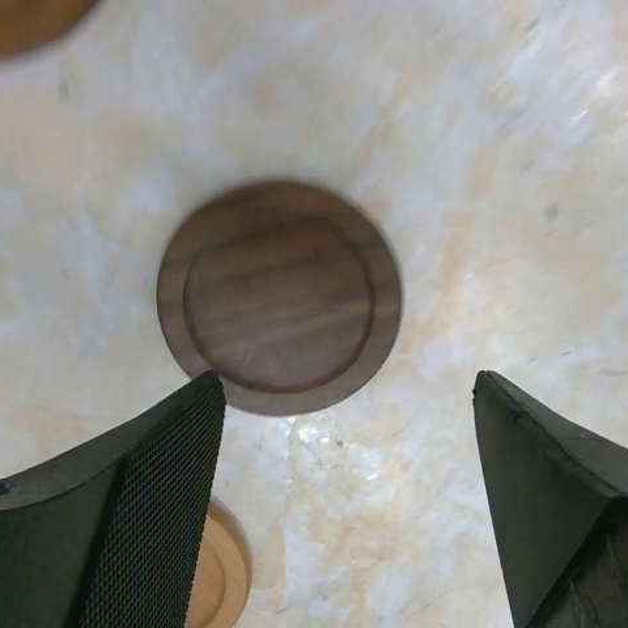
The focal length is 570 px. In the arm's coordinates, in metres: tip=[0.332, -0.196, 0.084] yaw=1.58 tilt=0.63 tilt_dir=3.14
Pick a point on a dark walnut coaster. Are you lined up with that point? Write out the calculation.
Dark walnut coaster: pixel (280, 296)
Going straight down, the gripper lands at: (346, 324)
Error right in the picture ≈ -0.025 m
Error up in the picture ≈ 0.011 m
Picture right, in the arm's axes = (cos(yaw), sin(yaw)) = (cos(1.58), sin(1.58)) = (-0.009, 1.000)
Picture up, in the arm's axes = (-sin(yaw), cos(yaw)) = (-1.000, -0.009)
Move = error right × picture right + error up × picture up = -0.025 × (-0.009, 1.000) + 0.011 × (-1.000, -0.009) = (-0.011, -0.025) m
Goal = tip + move = (0.332, -0.196) + (-0.011, -0.025) = (0.321, -0.221) m
Distance to move = √((-0.011)² + (-0.025)²) = 0.027 m
Lined up (within 0.02 m)? 0.027 ≥ 0.02, so no
